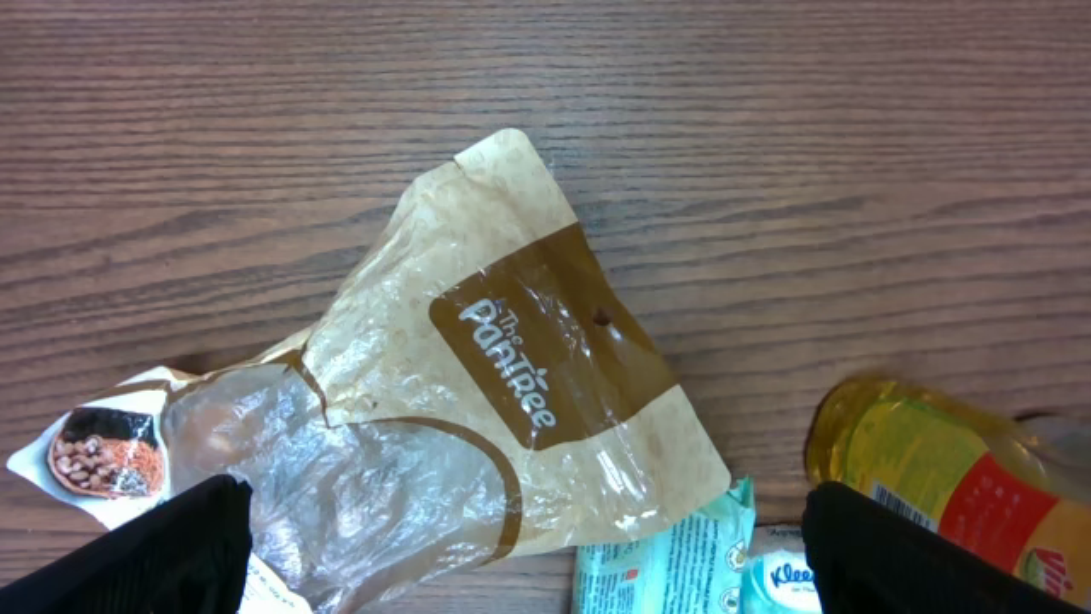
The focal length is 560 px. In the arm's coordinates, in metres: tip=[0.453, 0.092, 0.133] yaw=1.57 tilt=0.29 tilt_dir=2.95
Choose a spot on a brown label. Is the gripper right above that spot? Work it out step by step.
Brown label: pixel (542, 335)
Where the gripper would land: (525, 363)
Error right in the picture ≈ 0.006 m
Error up in the picture ≈ 0.010 m
Picture right, in the arm's axes = (cos(yaw), sin(yaw)) = (cos(1.57), sin(1.57)) = (0.001, 1.000)
Picture up, in the arm's axes = (-sin(yaw), cos(yaw)) = (-1.000, 0.001)
Move = error right · picture right + error up · picture up = 0.006 · (0.001, 1.000) + 0.010 · (-1.000, 0.001) = (-0.010, 0.006) m
New position = tip + move = (0.453, 0.092) + (-0.010, 0.006) = (0.443, 0.098) m
Distance to move = √((-0.010)² + 0.006²) = 0.012 m
Lined up (within 0.02 m)? 0.012 < 0.02, so yes
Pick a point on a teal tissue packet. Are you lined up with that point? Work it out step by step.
Teal tissue packet: pixel (665, 573)
Where the gripper would land: (525, 363)
Error right in the picture ≈ 0.057 m
Error up in the picture ≈ -0.088 m
Picture right, in the arm's axes = (cos(yaw), sin(yaw)) = (cos(1.57), sin(1.57)) = (0.001, 1.000)
Picture up, in the arm's axes = (-sin(yaw), cos(yaw)) = (-1.000, 0.001)
Move = error right · picture right + error up · picture up = 0.057 · (0.001, 1.000) + (-0.088) · (-1.000, 0.001) = (0.088, 0.057) m
New position = tip + move = (0.453, 0.092) + (0.088, 0.057) = (0.541, 0.149) m
Distance to move = √(0.088² + 0.057²) = 0.105 m
Lined up (within 0.02 m)? 0.105 ≥ 0.02, so no
